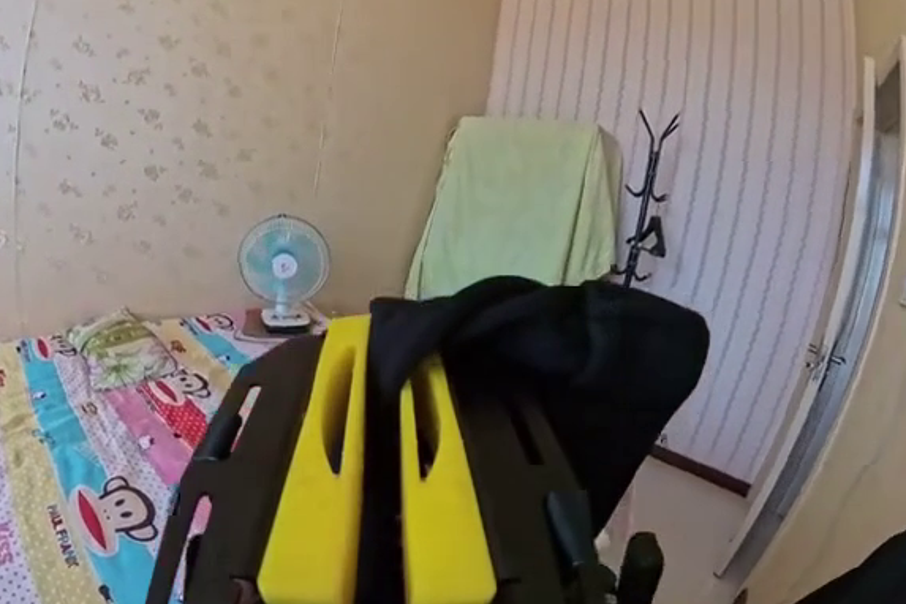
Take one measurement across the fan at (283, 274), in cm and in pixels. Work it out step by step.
Actual size ≈ 31.8 cm
Edge pixels: (242, 274), (326, 274)
Size in pixels = 326 - 242 = 84 px
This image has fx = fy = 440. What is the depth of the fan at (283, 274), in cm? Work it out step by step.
Depth = focal length × actual size / size in pixels = 440 × 31.8 / 84 = 166.6 cm
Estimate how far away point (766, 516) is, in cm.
128.7
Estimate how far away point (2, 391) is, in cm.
93.6
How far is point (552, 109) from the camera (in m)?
2.219
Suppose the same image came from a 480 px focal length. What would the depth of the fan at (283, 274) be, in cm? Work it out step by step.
Depth = focal length × actual size / size in pixels = 480 × 31.8 / 84 = 181.7 cm
